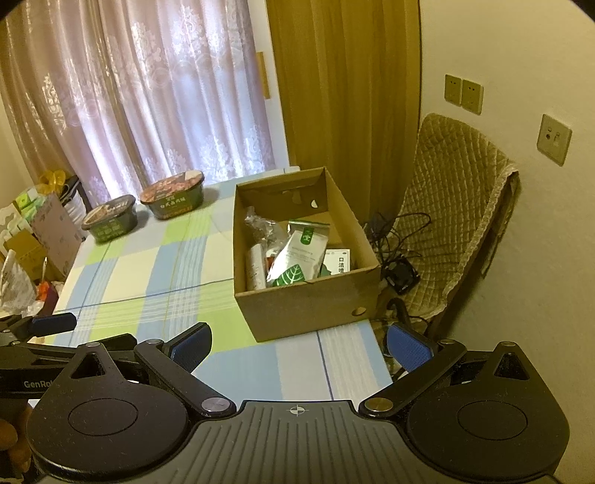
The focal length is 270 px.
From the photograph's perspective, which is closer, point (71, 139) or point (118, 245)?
point (118, 245)

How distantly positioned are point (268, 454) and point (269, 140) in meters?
1.786

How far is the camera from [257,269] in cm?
48.2

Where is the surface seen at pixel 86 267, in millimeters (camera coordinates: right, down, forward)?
(-643, 32, 671)

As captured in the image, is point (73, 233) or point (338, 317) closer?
point (338, 317)

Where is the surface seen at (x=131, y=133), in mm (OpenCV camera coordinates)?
(-1021, -764, 1371)

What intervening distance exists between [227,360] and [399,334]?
392 mm

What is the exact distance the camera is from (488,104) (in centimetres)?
52.0

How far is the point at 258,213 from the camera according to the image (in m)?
0.672

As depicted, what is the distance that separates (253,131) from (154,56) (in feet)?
2.651

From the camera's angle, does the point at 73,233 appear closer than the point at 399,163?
No

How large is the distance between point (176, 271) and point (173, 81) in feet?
4.336

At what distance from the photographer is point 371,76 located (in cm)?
74.3

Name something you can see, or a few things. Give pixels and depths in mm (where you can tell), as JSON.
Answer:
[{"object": "green leaf", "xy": [290, 275]}, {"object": "quilted tan cover", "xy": [457, 216], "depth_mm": 703}, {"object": "open cardboard box", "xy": [308, 309], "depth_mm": 418}, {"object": "brown lid", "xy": [173, 185], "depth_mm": 758}, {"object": "clear crinkled bag", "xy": [260, 225]}]

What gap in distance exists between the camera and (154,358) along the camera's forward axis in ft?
0.247

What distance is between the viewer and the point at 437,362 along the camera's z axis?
73mm

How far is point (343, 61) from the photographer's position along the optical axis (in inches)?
27.46

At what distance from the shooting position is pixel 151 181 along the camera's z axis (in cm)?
161.0
